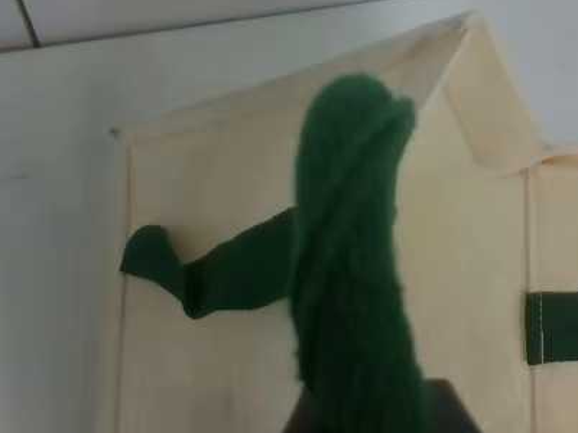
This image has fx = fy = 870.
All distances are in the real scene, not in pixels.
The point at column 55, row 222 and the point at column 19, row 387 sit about 3.6 inches from each other.
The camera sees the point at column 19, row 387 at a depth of 18.7 inches.
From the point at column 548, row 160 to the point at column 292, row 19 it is 7.0 inches.
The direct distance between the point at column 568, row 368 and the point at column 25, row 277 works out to 12.0 inches.
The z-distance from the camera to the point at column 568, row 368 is 19.1 inches.
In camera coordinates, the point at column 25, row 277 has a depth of 19.3 inches.
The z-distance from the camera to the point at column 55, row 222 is 19.7 inches.
